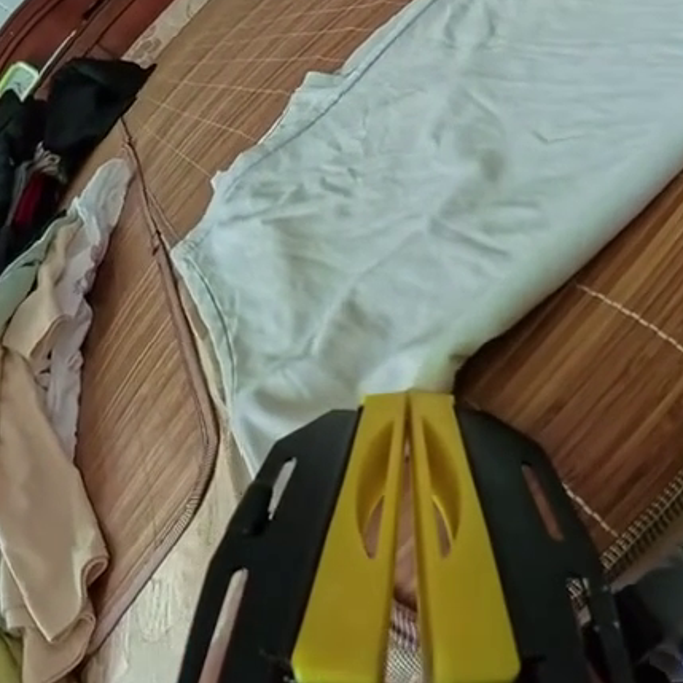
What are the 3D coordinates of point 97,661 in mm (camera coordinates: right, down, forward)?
(-203, 240, 269)

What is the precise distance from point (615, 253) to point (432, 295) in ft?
0.27

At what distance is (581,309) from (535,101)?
0.16 m

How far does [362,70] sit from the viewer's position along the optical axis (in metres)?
0.38

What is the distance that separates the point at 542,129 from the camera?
215 mm

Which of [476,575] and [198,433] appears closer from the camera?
[476,575]

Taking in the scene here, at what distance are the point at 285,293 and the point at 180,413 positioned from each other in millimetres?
122

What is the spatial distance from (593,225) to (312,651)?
17.1 cm

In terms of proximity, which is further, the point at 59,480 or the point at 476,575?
the point at 59,480

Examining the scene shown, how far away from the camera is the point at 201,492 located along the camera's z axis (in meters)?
0.25

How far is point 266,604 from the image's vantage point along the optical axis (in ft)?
0.22

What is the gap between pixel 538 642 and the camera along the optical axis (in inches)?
2.15

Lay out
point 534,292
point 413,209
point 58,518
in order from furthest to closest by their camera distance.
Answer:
point 58,518, point 413,209, point 534,292

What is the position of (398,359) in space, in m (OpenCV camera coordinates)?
(0.025, 0.007, 0.193)

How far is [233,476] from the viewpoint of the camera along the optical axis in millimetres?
234

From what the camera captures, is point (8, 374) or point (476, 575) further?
point (8, 374)

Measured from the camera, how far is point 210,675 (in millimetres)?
58

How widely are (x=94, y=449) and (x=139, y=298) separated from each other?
0.540 ft

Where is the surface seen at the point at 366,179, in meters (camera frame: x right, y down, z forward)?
(0.015, -0.109, 0.293)

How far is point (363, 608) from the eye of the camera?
2.52 inches

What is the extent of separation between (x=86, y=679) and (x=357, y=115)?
50.9 centimetres

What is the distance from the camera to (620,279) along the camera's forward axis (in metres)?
0.14

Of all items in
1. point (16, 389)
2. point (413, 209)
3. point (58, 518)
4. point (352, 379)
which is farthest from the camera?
point (16, 389)
